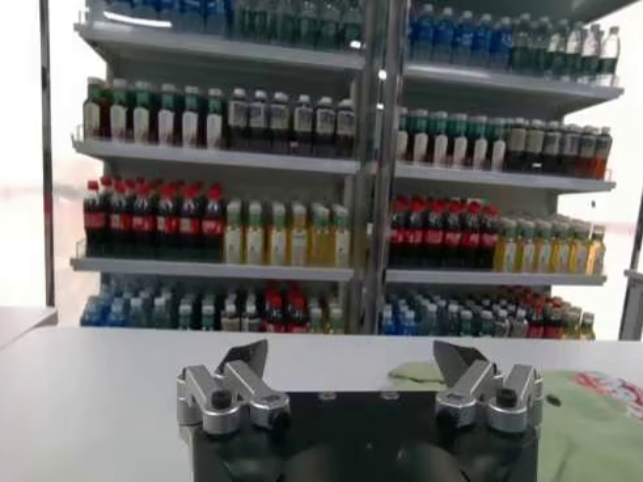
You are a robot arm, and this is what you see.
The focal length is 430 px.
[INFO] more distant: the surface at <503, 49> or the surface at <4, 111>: surface at <4, 111>
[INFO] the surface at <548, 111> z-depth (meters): 1.85
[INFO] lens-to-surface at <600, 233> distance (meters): 1.60
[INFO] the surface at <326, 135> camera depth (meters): 1.45
